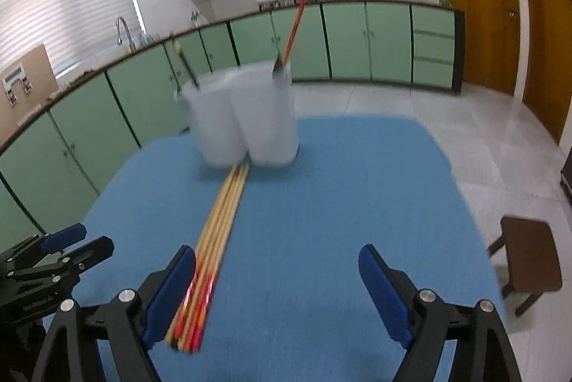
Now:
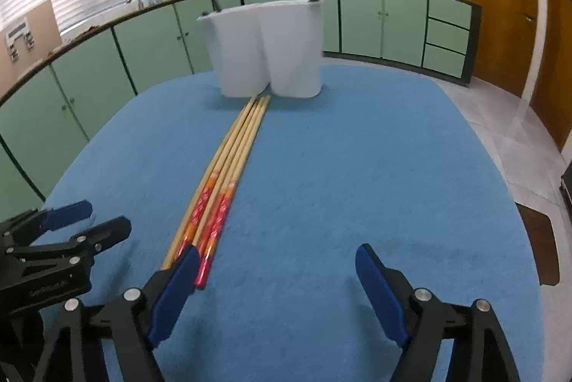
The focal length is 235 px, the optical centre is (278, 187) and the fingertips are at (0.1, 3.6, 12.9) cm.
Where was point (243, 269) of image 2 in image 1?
[233, 334]
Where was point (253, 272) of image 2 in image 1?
[242, 337]
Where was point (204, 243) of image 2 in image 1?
[196, 316]
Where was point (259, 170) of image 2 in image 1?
[239, 249]
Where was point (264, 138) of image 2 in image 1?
[244, 213]
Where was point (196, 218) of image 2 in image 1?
[189, 297]
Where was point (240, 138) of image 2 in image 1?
[223, 216]
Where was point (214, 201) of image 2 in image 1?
[202, 282]
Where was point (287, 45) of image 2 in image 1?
[258, 119]
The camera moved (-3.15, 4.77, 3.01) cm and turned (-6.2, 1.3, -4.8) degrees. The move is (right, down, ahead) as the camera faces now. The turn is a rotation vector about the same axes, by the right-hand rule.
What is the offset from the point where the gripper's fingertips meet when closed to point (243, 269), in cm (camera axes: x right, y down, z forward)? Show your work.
In image 1: (233, 334)
Lens distortion: too large to triangulate
Depth by eye ≈ 14.1 cm
Right of the camera ≈ -2.2 cm
Down from the camera ≈ 5.2 cm
From the fingertips = (right, down, depth) - fingertips = (-2.2, 5.2, 14.1) - (0.1, 3.6, 12.9) = (-2.3, 1.6, 1.2) cm
Between the fingers? maybe
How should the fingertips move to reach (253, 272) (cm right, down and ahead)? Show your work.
In image 1: (242, 337)
Lens distortion: too large to triangulate
Depth by eye ≈ 13.9 cm
Right of the camera ≈ -1.5 cm
Down from the camera ≈ 5.2 cm
From the fingertips = (right, down, depth) - fingertips = (-1.5, 5.2, 13.9) - (0.1, 3.6, 12.9) = (-1.6, 1.6, 1.0) cm
Between the fingers? no
